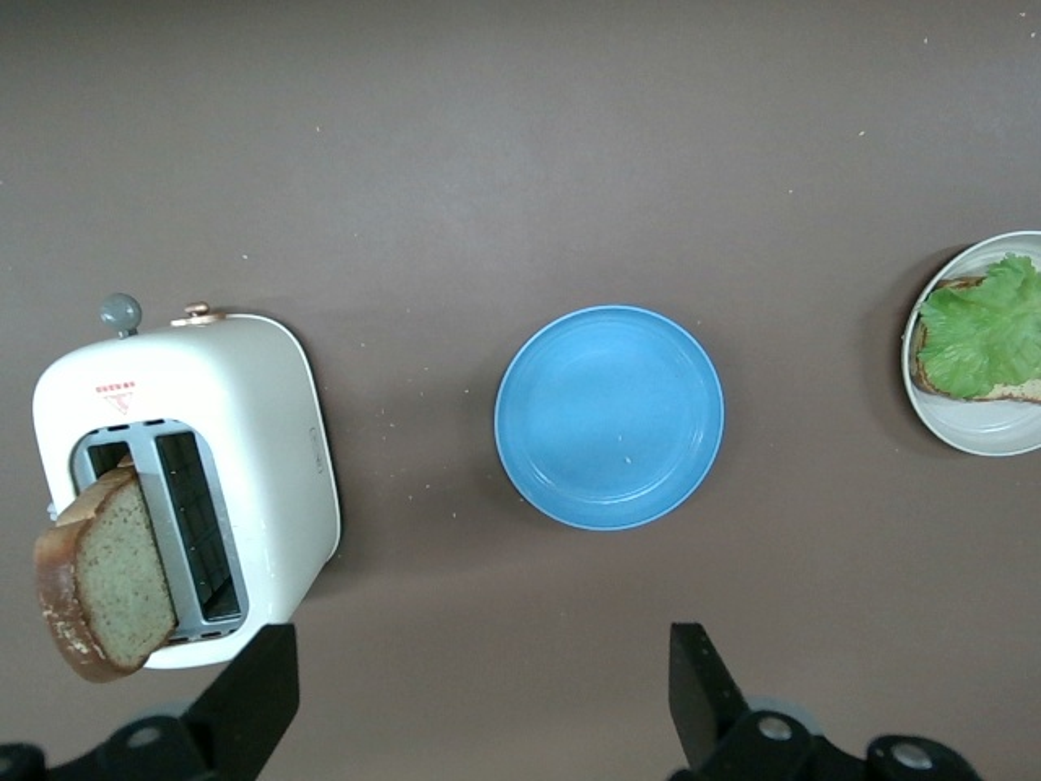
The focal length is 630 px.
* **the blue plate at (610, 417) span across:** 20.0 cm
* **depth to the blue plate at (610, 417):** 55.6 cm
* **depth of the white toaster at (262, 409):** 42.1 cm
